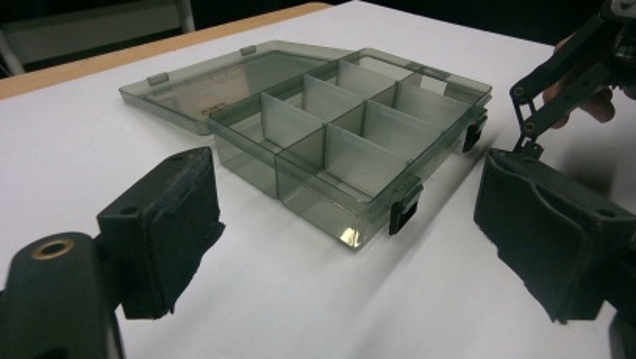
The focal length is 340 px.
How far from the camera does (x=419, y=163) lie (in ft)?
0.664

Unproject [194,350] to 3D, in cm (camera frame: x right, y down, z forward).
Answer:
(-5.6, 7.7, 15.3)

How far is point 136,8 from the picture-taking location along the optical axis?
1.526m

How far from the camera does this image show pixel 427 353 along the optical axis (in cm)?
15.6

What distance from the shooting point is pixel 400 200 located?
0.191 metres

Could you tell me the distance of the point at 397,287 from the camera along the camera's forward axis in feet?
0.598

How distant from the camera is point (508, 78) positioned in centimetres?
41.0

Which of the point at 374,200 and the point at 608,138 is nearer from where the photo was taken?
the point at 374,200

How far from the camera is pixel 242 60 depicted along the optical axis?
412 millimetres

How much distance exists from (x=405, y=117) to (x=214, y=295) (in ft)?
0.557

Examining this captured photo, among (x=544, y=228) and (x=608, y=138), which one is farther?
(x=608, y=138)

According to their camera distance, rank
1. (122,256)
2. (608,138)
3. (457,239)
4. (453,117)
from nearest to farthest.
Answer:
1. (122,256)
2. (457,239)
3. (453,117)
4. (608,138)

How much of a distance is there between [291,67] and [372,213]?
27.5 centimetres

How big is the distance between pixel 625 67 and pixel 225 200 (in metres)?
0.240

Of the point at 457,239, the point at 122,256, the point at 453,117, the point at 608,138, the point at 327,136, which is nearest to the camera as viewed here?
the point at 122,256

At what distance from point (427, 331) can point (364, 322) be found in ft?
0.100

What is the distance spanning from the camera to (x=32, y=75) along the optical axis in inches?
15.41

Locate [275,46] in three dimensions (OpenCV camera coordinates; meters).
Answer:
(-0.056, -0.178, 0.454)

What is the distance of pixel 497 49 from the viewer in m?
0.499

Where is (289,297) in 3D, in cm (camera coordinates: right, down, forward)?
(-1.5, 6.1, 17.6)

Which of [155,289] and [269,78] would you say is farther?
[269,78]

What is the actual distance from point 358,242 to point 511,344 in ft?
0.291

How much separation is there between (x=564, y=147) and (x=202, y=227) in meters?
0.325
